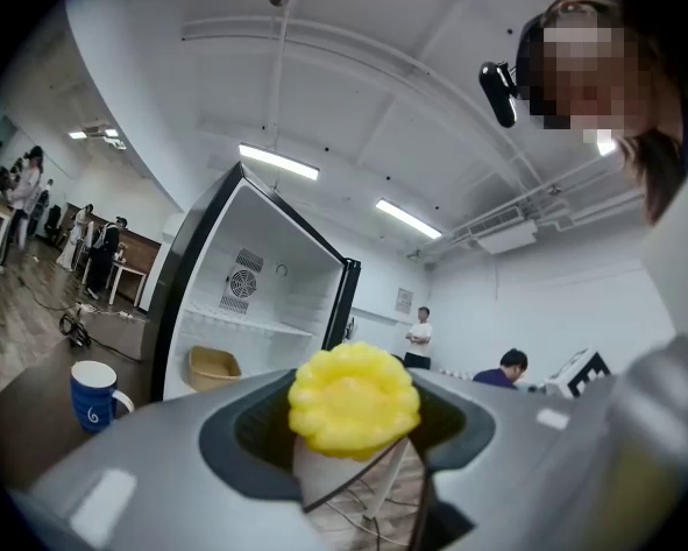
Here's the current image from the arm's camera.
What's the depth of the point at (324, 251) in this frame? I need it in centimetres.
49.3
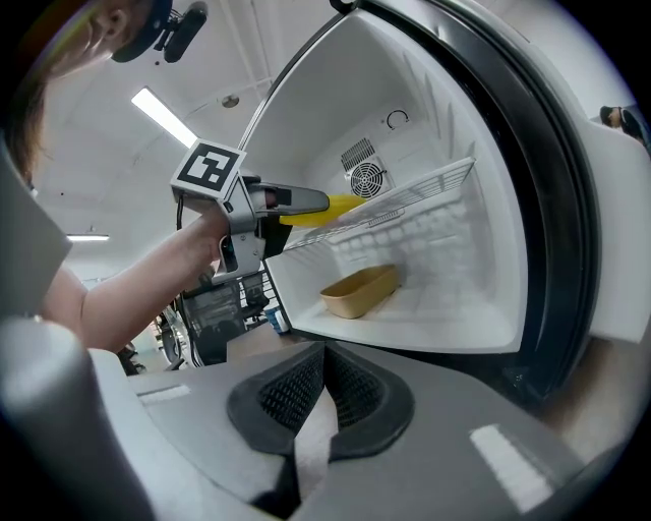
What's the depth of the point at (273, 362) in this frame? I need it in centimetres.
7.3
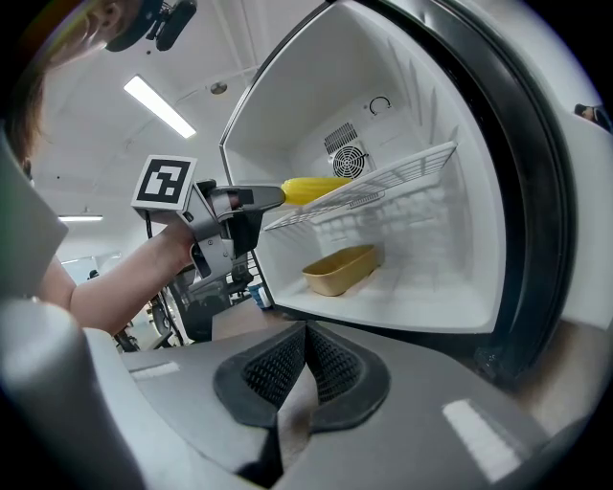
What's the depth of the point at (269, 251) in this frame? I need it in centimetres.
34.5
